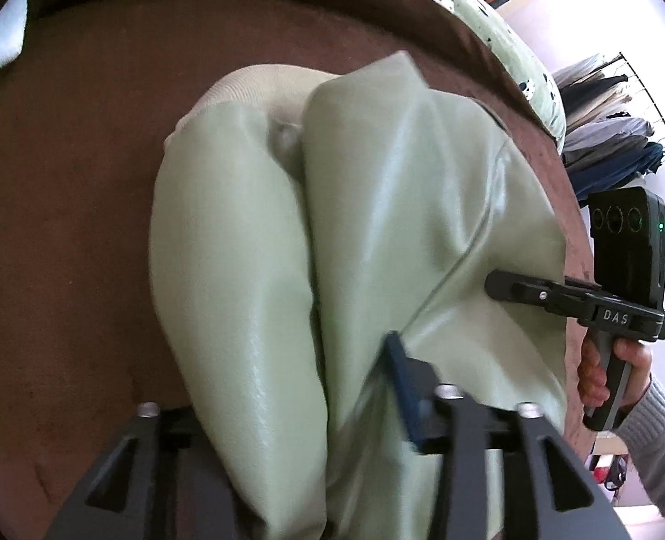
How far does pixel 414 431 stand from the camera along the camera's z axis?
0.225ft

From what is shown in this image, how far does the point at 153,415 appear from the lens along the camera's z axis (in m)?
0.067

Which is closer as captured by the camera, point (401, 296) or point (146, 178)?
point (401, 296)

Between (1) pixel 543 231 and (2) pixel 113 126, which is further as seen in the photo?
(1) pixel 543 231

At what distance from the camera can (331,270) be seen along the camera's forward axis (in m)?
0.102

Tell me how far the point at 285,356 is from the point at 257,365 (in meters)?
0.011

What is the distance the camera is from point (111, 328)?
0.414 feet

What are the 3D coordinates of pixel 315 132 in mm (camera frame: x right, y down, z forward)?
(-8, -61, 115)

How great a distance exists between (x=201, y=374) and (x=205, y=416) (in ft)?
0.039

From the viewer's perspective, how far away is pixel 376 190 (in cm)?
11.0

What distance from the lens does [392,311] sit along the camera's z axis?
0.125 meters

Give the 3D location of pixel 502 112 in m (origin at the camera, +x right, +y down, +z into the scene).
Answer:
(0.342, -0.317, 0.426)

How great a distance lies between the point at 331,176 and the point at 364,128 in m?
0.032

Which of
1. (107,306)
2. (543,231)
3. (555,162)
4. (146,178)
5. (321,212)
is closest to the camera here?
(321,212)

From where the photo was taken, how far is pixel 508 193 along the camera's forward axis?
0.190 metres

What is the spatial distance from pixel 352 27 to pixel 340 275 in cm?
39.4

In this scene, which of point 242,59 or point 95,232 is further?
point 242,59

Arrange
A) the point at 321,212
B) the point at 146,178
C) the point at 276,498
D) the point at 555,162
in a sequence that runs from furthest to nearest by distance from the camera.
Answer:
the point at 555,162 → the point at 146,178 → the point at 321,212 → the point at 276,498

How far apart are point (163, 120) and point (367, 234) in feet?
0.606

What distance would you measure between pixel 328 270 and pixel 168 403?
12.7 cm

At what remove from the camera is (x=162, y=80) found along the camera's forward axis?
16.8 centimetres

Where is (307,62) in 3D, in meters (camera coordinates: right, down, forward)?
(-0.027, -0.214, 0.232)

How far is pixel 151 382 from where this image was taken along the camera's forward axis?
0.130 metres
